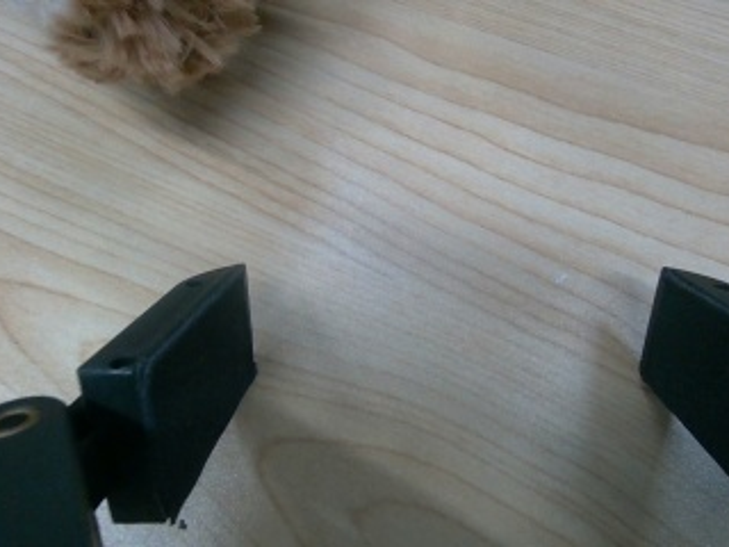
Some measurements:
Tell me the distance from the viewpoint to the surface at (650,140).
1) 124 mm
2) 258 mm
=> 1)
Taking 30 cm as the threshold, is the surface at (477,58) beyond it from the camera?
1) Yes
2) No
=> 2)
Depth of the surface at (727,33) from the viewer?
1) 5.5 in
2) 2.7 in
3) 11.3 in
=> 1)
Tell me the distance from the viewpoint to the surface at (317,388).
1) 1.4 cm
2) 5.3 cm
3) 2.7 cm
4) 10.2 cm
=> 4)
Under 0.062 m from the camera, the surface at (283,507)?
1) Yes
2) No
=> 2)
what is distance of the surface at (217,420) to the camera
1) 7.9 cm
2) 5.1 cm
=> 1)
